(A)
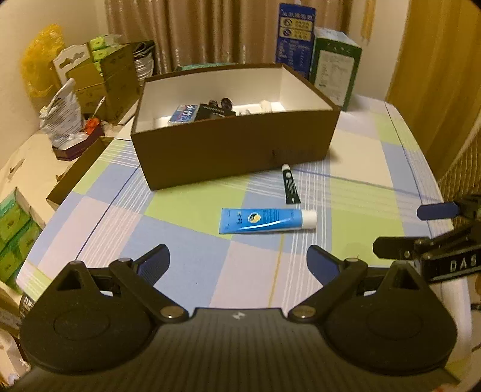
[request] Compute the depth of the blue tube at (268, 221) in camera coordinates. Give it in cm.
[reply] 32 centimeters
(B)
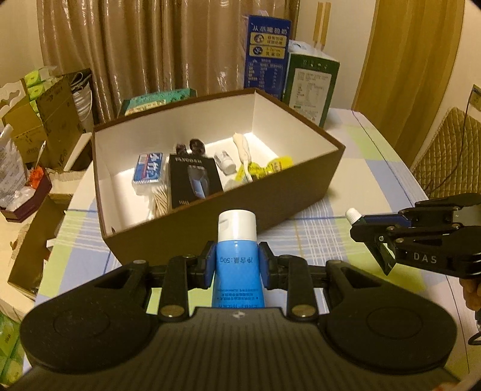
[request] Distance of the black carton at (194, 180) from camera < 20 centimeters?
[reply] no
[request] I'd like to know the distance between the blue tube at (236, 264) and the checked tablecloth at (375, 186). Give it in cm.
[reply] 43 centimeters
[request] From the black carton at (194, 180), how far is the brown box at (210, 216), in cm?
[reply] 11 centimeters
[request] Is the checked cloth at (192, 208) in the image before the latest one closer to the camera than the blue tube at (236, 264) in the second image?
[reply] no
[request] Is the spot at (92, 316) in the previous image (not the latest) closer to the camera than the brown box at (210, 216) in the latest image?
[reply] yes
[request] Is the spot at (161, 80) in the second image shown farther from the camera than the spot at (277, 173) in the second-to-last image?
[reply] yes
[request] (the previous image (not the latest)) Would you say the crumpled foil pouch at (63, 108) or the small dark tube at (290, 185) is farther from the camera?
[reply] the crumpled foil pouch
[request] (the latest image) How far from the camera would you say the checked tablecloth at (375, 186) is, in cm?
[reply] 43 centimeters
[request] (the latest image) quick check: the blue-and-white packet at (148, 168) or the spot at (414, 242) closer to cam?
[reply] the spot at (414, 242)
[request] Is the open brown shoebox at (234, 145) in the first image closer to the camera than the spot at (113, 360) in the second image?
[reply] no
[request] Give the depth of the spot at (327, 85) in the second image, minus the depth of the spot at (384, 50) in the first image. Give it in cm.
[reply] -14 centimeters
